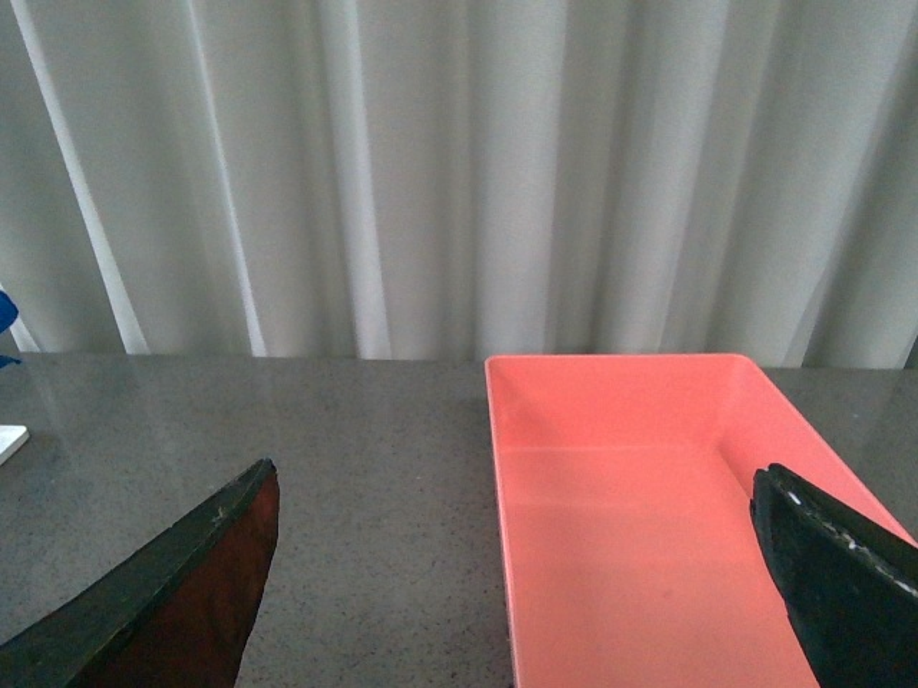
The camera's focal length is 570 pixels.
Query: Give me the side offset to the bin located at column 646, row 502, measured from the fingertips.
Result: Right: 15.4 cm.
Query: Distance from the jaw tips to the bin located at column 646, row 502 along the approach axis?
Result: 28.9 cm.
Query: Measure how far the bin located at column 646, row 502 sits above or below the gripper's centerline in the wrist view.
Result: Down: 29.3 cm.
